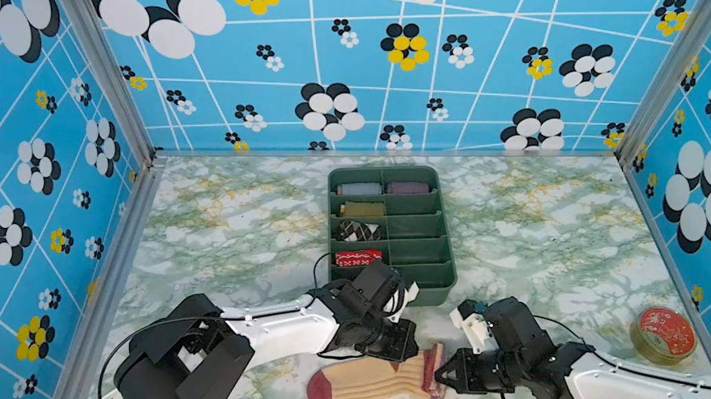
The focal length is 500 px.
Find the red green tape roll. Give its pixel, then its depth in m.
(667, 331), 0.895 m
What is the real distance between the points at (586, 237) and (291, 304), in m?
0.732
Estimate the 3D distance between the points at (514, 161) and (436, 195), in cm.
28.4
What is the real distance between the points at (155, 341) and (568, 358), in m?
0.503
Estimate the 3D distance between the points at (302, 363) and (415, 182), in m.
0.447
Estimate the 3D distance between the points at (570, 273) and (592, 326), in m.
0.115
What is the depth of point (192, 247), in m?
1.059
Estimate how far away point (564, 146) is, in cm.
124.9
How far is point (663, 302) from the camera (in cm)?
97.2
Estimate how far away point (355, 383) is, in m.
0.863
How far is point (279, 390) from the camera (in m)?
0.873
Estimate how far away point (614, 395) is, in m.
0.569
